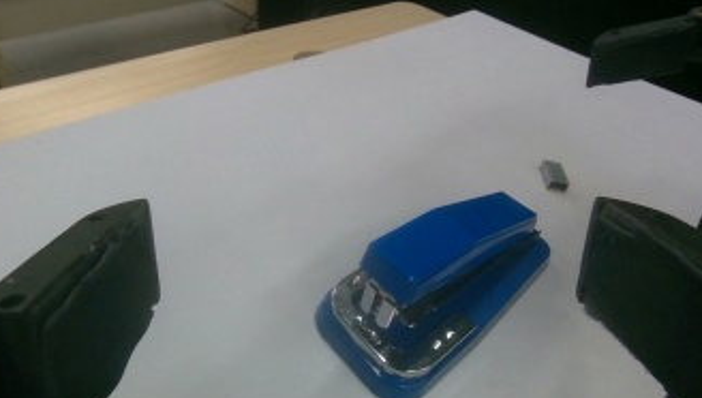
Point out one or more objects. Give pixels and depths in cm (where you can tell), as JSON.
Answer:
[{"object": "stapler", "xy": [437, 289]}, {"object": "staple block", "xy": [553, 176], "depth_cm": 32.4}]

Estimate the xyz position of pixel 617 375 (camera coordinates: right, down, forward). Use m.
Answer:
(0.121, 0.081, 0.221)

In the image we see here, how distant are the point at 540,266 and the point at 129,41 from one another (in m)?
1.462

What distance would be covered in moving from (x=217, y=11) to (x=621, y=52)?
166.0 centimetres

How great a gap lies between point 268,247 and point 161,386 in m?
0.085

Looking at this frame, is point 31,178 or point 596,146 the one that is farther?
point 596,146

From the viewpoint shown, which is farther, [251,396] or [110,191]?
[110,191]

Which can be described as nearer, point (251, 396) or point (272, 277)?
point (251, 396)

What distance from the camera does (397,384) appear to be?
18.7 centimetres

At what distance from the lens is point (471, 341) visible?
20.9 cm

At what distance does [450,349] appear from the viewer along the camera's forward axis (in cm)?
19.7

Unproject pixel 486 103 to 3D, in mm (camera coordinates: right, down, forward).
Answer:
(115, -81, 403)

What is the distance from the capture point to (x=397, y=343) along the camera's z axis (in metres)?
0.192

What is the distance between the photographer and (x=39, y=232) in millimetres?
218

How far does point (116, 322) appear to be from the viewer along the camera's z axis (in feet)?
0.237

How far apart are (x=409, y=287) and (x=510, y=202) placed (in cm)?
10.1

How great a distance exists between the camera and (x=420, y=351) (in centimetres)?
19.2

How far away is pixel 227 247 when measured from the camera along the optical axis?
234 millimetres
